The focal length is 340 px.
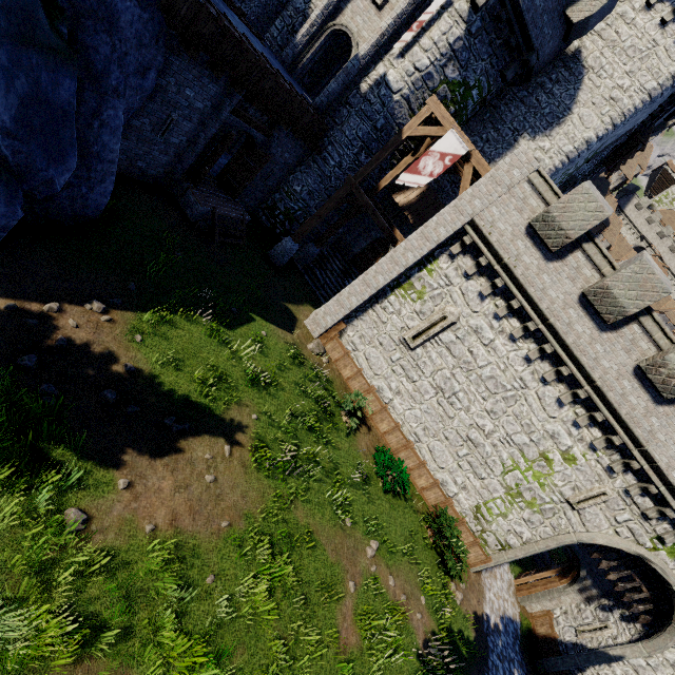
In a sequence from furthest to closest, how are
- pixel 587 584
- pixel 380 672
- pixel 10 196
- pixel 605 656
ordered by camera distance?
pixel 587 584 → pixel 605 656 → pixel 380 672 → pixel 10 196

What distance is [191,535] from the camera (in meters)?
7.07

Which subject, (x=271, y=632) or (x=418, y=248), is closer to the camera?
(x=271, y=632)

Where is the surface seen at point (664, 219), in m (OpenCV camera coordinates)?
(57.70, -20.72, 59.47)

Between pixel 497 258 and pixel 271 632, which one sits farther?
pixel 497 258

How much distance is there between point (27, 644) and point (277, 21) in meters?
23.3

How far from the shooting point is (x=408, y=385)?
49.2 ft

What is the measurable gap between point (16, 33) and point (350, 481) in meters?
13.5

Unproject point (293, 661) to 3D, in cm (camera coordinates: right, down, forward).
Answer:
(-93, 692, 720)

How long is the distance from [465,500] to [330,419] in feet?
24.1

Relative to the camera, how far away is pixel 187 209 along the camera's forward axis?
13.4 meters

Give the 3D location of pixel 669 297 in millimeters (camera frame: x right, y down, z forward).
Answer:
(49233, -5870, 50094)

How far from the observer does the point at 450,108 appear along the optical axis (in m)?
15.9

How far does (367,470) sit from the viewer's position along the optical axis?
13344mm

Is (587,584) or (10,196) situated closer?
(10,196)

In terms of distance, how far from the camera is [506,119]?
672 inches

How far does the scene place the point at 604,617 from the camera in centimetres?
1501

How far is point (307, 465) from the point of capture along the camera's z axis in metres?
10.3

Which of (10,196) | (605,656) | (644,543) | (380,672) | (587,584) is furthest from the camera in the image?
(587,584)

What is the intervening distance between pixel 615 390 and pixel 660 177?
254 feet

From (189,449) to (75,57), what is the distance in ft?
28.4

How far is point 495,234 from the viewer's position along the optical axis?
486 inches

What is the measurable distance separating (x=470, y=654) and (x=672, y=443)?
1003 cm
